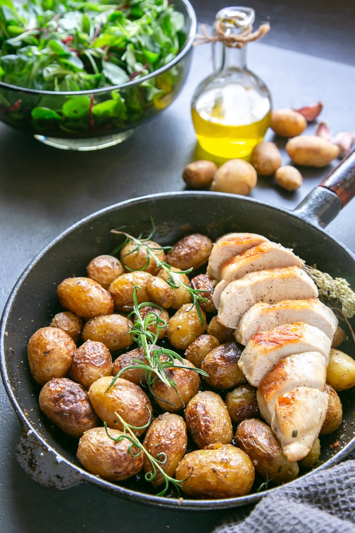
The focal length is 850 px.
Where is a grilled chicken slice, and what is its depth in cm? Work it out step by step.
Pixel: (286, 316)
Endpoints: (239, 321), (333, 312)
Size in the image = sqrt((333 - 239)^2 + (321 - 312)^2) = 94 px
Real size ≈ 6.7 cm
Distance = focal length * real size / size in the image = 850 * 6.7 / 94 = 60.6 cm
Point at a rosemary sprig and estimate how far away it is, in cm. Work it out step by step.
Pixel: (150, 458)
Endpoints: (115, 412), (179, 496)
Size in the image = sqrt((179 - 115)^2 + (496 - 412)^2) = 106 px
Real size ≈ 6.9 cm
Distance = focal length * real size / size in the image = 850 * 6.9 / 106 = 55.3 cm
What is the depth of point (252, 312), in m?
0.612
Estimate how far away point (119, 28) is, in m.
0.841
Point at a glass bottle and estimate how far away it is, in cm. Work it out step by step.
Pixel: (231, 96)
Endpoints: (228, 158), (236, 7)
Size in the image = sqrt((236 - 228)^2 + (158 - 7)^2) = 151 px
Real size ≈ 14.7 cm
Distance = focal length * real size / size in the image = 850 * 14.7 / 151 = 82.7 cm
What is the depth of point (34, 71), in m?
0.797
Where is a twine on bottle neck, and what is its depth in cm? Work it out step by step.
Pixel: (232, 38)
Endpoints: (194, 38), (267, 32)
Size in the image = sqrt((267 - 194)^2 + (38 - 32)^2) = 73 px
Real size ≈ 6.7 cm
Distance = focal length * real size / size in the image = 850 * 6.7 / 73 = 78.0 cm
